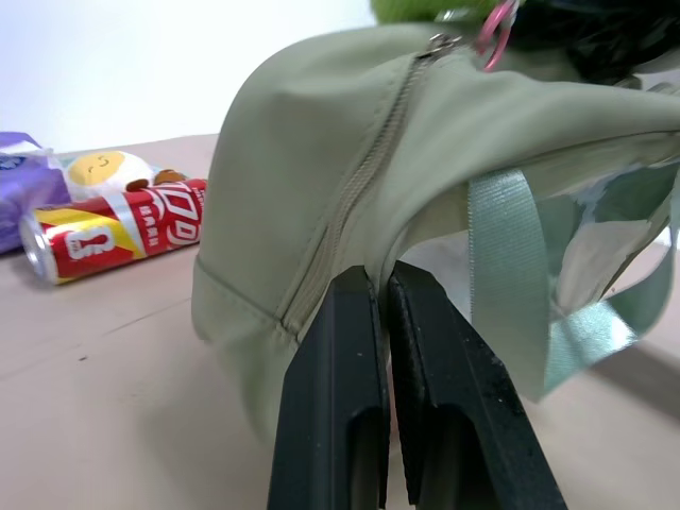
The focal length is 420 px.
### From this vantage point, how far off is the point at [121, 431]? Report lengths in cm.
20.4

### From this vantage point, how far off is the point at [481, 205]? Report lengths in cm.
9.5

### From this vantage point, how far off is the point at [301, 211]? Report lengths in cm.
12.8

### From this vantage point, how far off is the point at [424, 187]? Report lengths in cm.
9.5

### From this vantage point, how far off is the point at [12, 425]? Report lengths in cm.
20.0

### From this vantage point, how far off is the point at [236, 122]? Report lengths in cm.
14.0

